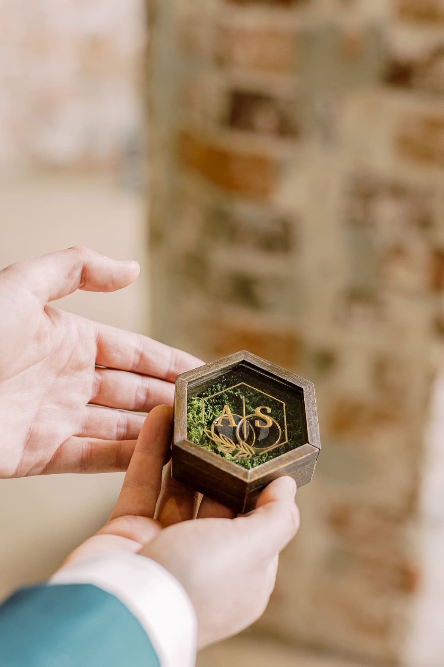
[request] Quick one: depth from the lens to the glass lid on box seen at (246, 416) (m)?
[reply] about 0.485 metres
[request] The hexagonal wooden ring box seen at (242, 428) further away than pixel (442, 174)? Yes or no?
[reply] no
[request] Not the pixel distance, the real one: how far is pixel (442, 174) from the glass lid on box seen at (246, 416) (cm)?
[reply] about 20.3 centimetres
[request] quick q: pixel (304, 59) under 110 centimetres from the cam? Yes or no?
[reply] yes
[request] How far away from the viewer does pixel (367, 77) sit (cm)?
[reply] about 54.7 centimetres
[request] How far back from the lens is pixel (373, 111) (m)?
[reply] about 0.555 metres
